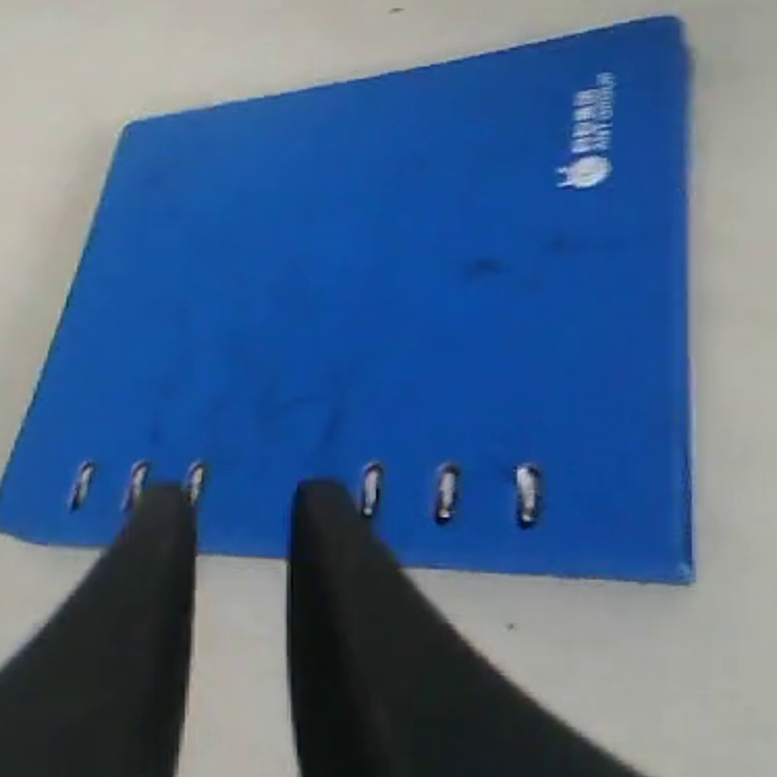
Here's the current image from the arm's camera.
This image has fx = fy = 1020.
The forward distance from the fingertips along the tool axis to the blue binder at [402, 283] is 154 mm.
To line the gripper up with the blue binder at [402, 283], it needs to move 45 mm to the right.
